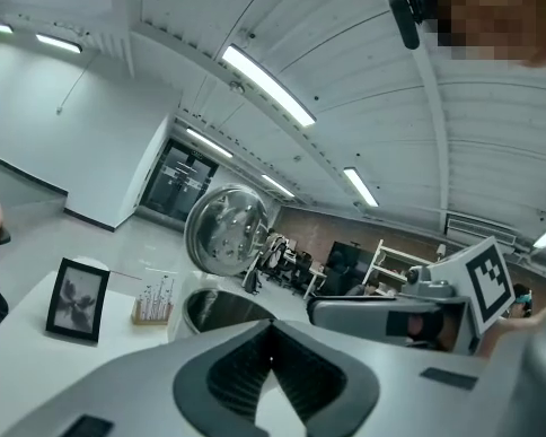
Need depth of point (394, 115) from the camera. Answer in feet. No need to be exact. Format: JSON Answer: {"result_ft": 5}
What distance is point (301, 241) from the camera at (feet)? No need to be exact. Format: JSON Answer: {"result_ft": 16}
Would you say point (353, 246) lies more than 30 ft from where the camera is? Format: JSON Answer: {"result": false}
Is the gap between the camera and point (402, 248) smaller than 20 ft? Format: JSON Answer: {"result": true}
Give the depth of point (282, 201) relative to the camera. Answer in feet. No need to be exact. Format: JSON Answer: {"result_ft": 17}
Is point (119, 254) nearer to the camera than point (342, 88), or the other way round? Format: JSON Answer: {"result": "point (342, 88)"}
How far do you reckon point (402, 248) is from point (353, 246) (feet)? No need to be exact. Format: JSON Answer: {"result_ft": 4}
